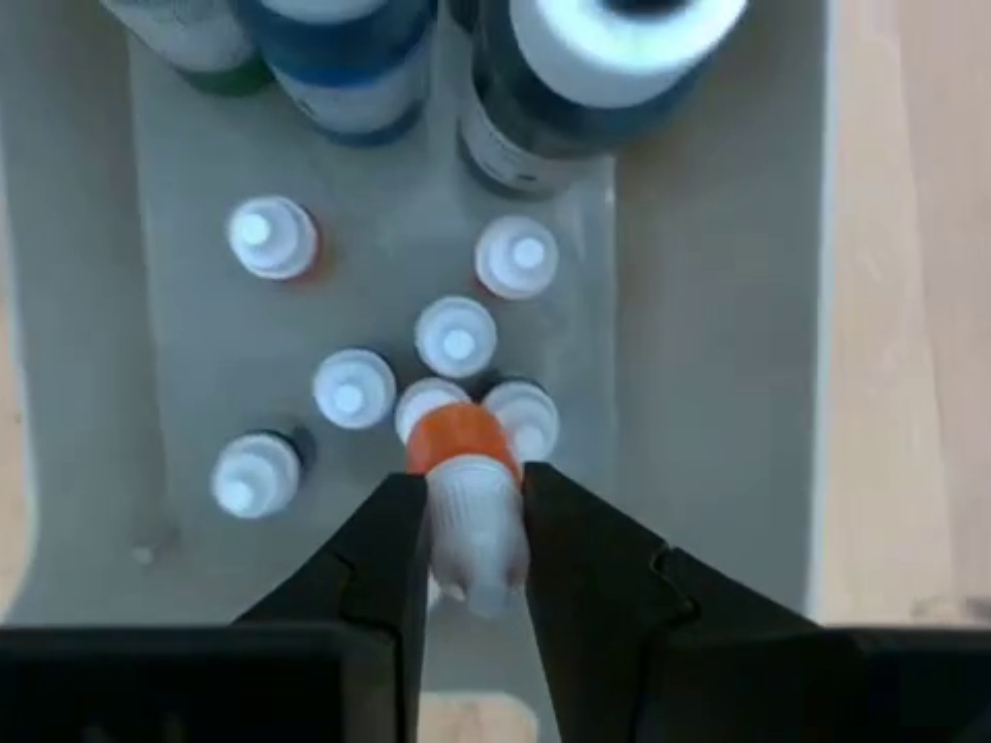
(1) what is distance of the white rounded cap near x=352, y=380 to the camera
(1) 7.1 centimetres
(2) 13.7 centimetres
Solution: (2) 13.7 centimetres
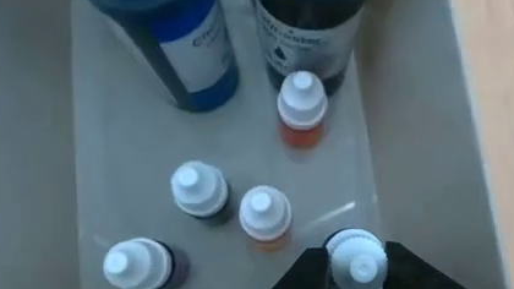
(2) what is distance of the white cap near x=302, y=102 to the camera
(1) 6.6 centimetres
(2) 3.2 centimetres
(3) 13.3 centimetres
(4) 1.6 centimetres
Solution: (3) 13.3 centimetres
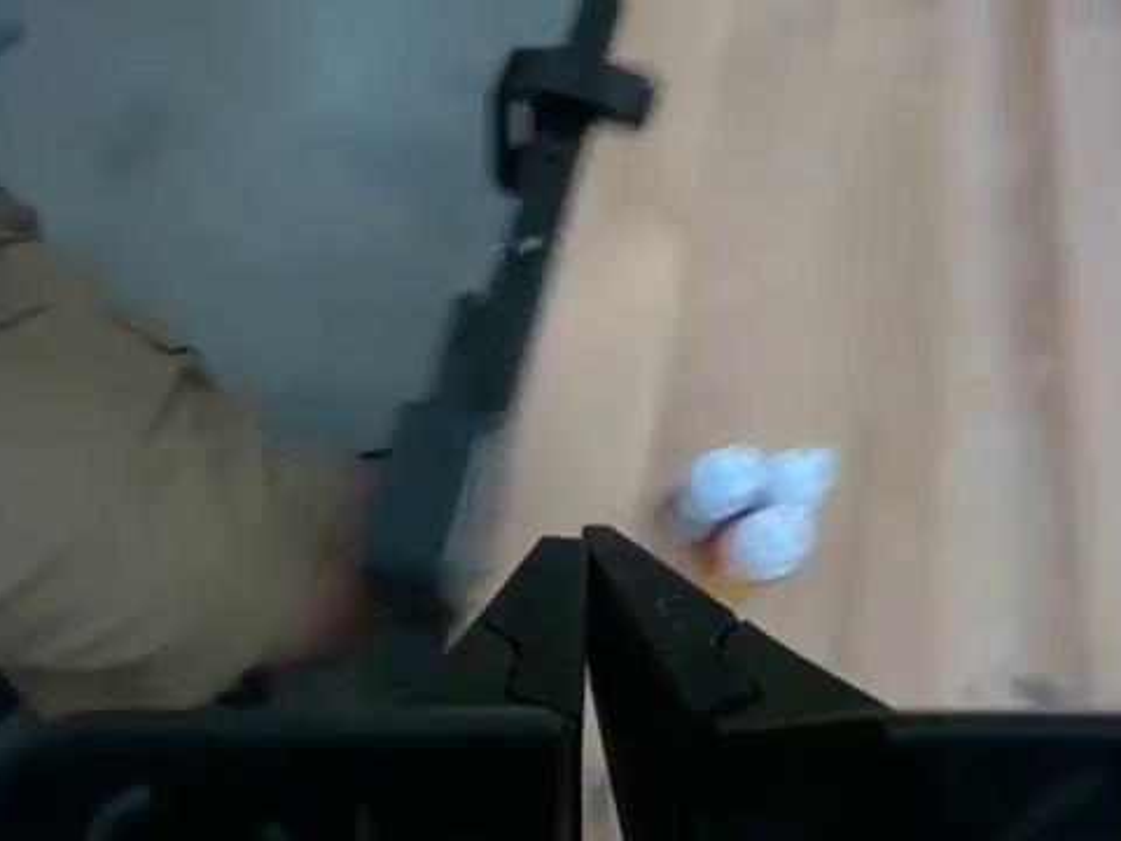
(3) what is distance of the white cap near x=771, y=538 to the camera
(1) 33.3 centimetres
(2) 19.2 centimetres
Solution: (2) 19.2 centimetres
